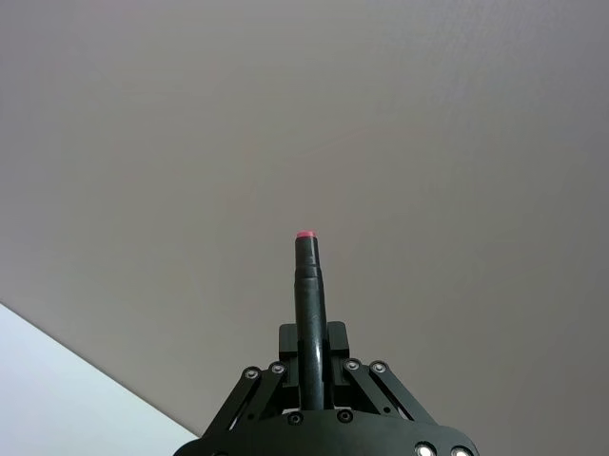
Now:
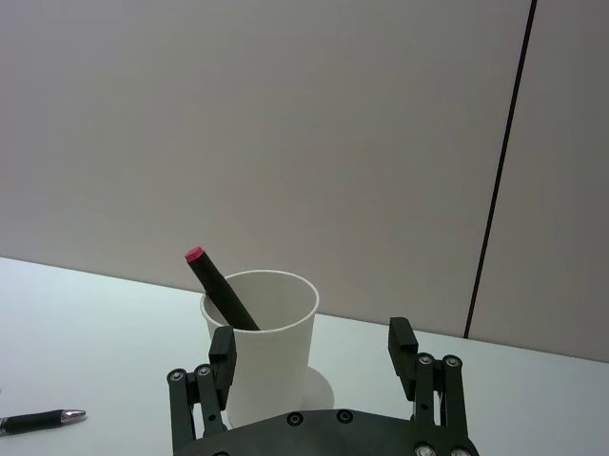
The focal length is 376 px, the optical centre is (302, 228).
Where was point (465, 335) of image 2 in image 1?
out of view
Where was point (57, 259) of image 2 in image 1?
[14, 296]
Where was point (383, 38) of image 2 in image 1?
[541, 187]
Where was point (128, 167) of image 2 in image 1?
[152, 222]
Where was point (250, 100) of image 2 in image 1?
[338, 200]
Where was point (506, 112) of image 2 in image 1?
out of view
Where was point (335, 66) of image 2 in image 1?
[465, 198]
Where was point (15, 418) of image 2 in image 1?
out of view
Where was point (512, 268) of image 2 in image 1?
out of view
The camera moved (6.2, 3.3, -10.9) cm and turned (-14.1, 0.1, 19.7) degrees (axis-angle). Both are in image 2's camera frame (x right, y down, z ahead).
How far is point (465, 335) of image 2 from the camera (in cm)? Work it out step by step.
In image 1: out of view, so can't triangulate
Depth by eye ≈ 43.4 cm
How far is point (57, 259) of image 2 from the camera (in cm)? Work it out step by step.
In image 1: (14, 296)
Lens distortion: small
With the camera's turn undone = (14, 296) rotated by (14.1, -0.1, -19.7) degrees = (48, 294)
Parallax in y = 294 - 259 = 35 px
Pixels from centre = 294 - 228 = 66 px
Depth = (focal length × move down - pixels from centre × move ahead) / parallax = (376 × 3.3 - 66 × (-10.9)) / 35 = (1240.8 - (-719.4)) / 35 = 1960.2 / 35 = 56.0 cm
